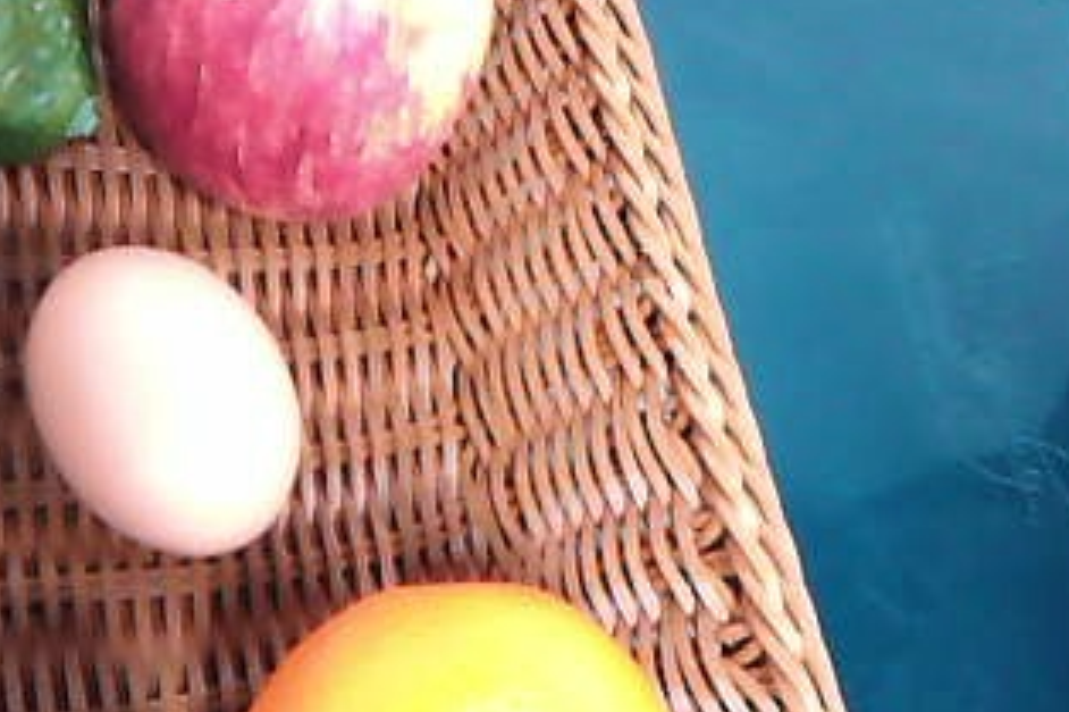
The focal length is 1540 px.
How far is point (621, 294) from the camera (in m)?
0.294
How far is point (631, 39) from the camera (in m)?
0.303
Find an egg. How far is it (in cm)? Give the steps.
Pixel: (161, 379)
Edges: (114, 250), (215, 554)
Apparent size = sqrt((215 - 114)^2 + (554 - 250)^2) = 320 px
Real size: about 5.6 cm
Depth = focal length * real size / apparent size = 1540 * 5.6 / 320 = 26.9 cm
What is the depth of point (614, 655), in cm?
25.2
